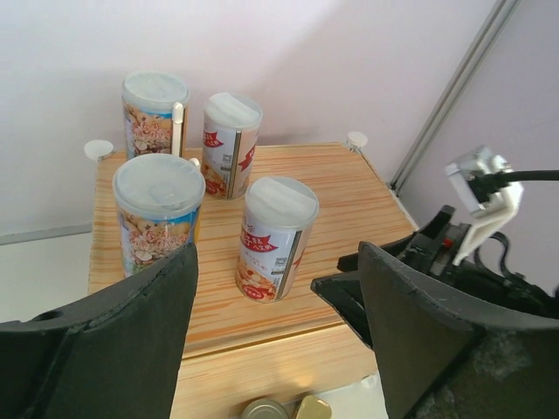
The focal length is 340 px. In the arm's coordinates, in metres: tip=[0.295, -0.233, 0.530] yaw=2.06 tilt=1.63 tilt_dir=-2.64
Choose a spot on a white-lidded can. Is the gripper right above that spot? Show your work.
White-lidded can: pixel (282, 205)
Where the gripper would land: (233, 389)
Offset right in the picture ≈ 0.021 m
Offset up in the picture ≈ 0.118 m
Picture right, in the arm's axes = (cos(yaw), sin(yaw)) = (cos(2.06), sin(2.06)) = (-0.470, 0.883)
Picture up, in the arm's axes = (-sin(yaw), cos(yaw)) = (-0.883, -0.470)
Move = offset right × picture right + offset up × picture up = 0.021 × (-0.470, 0.883) + 0.118 × (-0.883, -0.470) = (-0.114, -0.037) m
Goal = tip + move = (0.295, -0.233) + (-0.114, -0.037) = (0.181, -0.270) m
Length of the move = √((-0.114)² + (-0.037)²) = 0.120 m
Lined up (within 0.02 m)? 0.120 ≥ 0.02, so no
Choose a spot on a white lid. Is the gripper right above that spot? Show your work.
White lid: pixel (155, 187)
Where the gripper would land: (233, 389)
Offset right in the picture ≈ -0.078 m
Offset up in the picture ≈ 0.094 m
Picture right, in the arm's axes = (cos(yaw), sin(yaw)) = (cos(2.06), sin(2.06)) = (-0.470, 0.883)
Picture up, in the arm's axes = (-sin(yaw), cos(yaw)) = (-0.883, -0.470)
Move = offset right × picture right + offset up × picture up = -0.078 × (-0.470, 0.883) + 0.094 × (-0.883, -0.470) = (-0.046, -0.113) m
Goal = tip + move = (0.295, -0.233) + (-0.046, -0.113) = (0.249, -0.346) m
Length of the move = √((-0.046)² + (-0.113)²) = 0.122 m
Lined up (within 0.02 m)? 0.122 ≥ 0.02, so no
